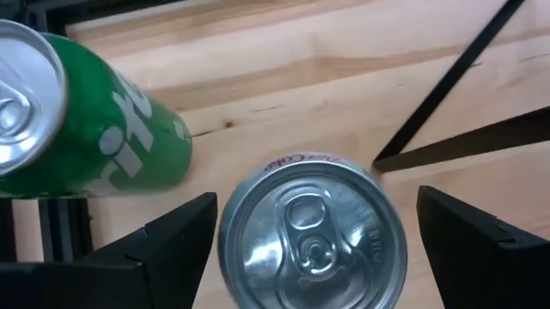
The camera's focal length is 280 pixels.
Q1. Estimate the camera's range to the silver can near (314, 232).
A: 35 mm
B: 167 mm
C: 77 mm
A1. C

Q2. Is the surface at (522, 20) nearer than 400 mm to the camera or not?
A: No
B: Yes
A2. B

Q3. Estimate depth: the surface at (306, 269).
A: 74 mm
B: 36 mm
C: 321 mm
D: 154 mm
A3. A

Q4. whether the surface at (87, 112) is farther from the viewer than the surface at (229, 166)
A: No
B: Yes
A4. A

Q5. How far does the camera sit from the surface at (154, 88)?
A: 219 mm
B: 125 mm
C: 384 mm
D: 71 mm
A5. A

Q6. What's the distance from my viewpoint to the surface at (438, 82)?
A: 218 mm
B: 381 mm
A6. A

